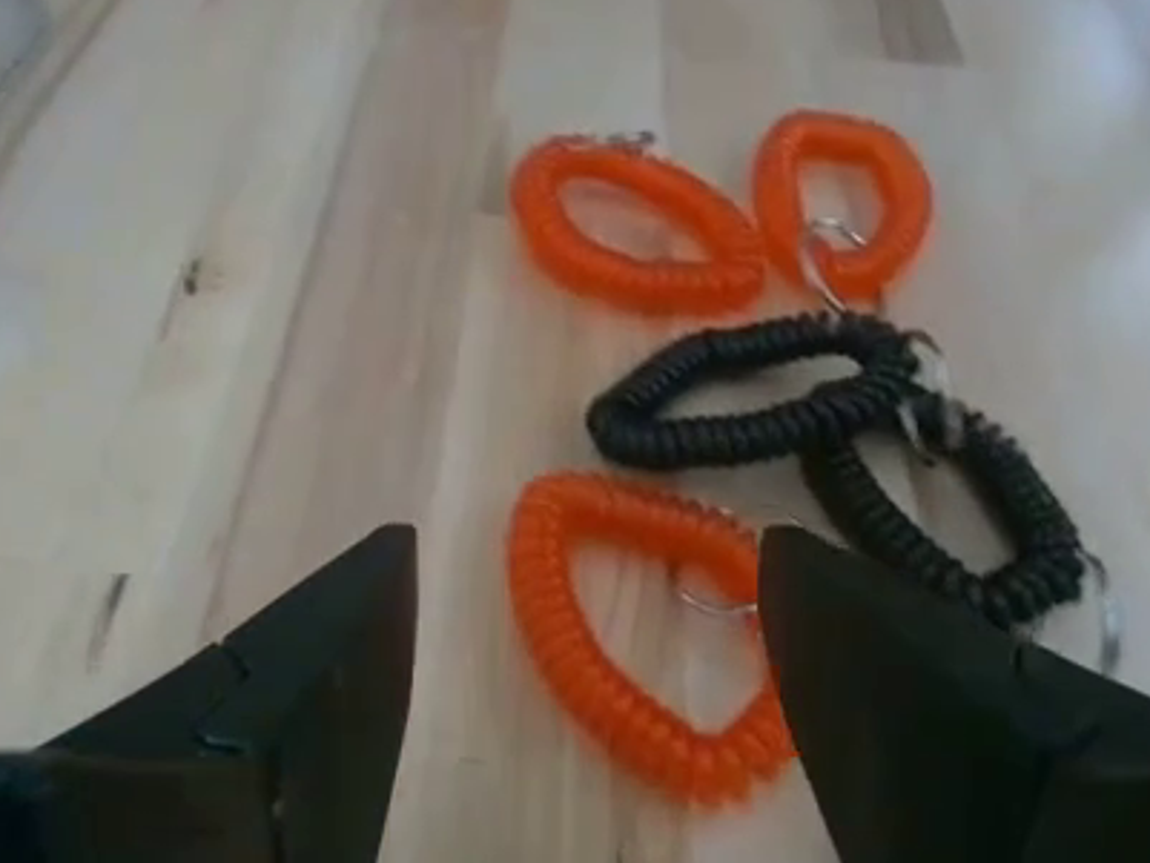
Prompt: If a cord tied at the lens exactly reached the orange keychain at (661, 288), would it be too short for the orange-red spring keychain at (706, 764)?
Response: no

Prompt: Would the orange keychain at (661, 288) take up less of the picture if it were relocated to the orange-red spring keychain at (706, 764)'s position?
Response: no

